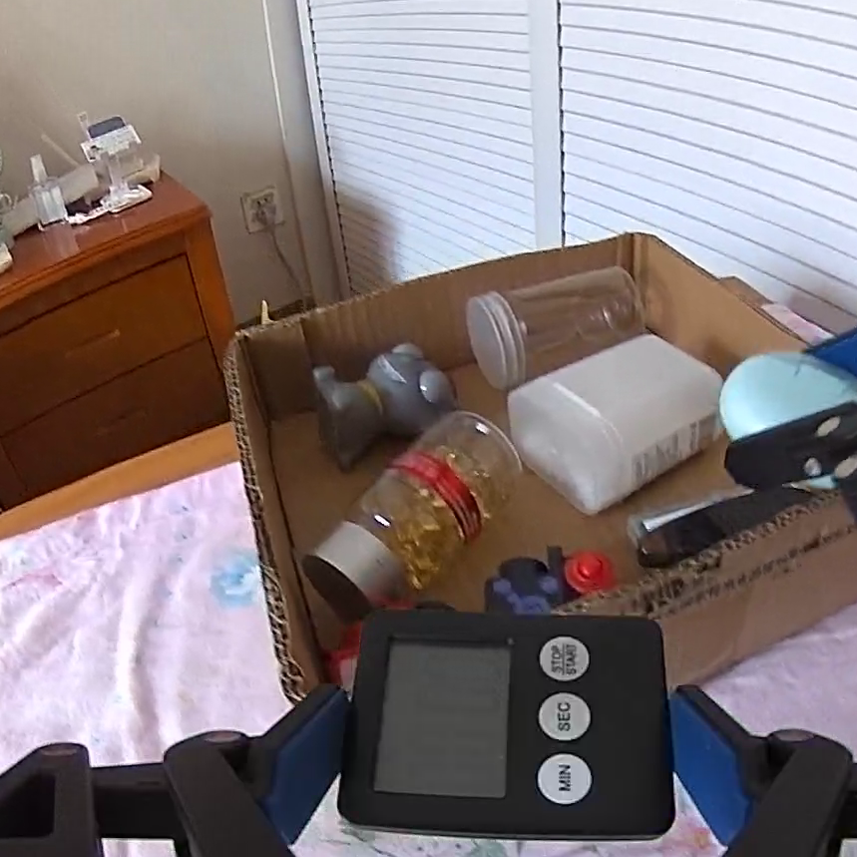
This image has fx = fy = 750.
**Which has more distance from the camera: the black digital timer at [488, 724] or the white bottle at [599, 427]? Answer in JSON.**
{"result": "white bottle"}

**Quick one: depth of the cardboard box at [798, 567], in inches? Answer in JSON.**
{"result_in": 10.0}

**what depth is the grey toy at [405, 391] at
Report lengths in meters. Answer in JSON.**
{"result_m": 0.356}

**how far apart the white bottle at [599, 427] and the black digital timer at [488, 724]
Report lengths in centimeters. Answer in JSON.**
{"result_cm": 19.3}

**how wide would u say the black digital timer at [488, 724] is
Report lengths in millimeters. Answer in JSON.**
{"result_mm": 60}

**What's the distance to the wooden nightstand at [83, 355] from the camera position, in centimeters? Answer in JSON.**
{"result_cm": 94.4}

